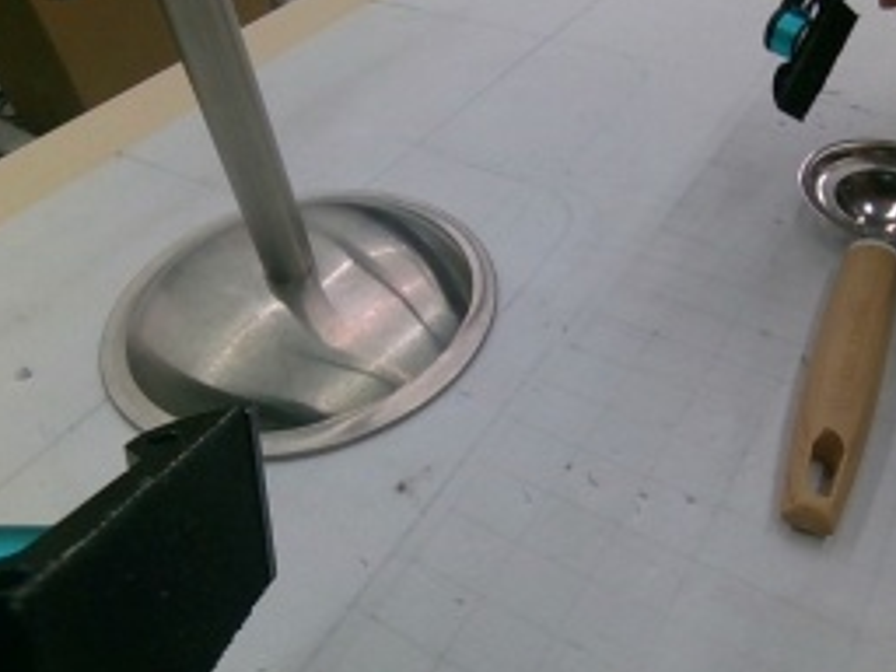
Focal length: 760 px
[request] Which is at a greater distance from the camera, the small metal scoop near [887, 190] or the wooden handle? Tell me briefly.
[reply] The small metal scoop.
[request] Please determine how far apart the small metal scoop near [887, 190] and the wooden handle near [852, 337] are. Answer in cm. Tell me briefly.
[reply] Straight line: 11 cm.
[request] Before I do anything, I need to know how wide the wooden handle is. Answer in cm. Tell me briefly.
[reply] Just about 2 cm.
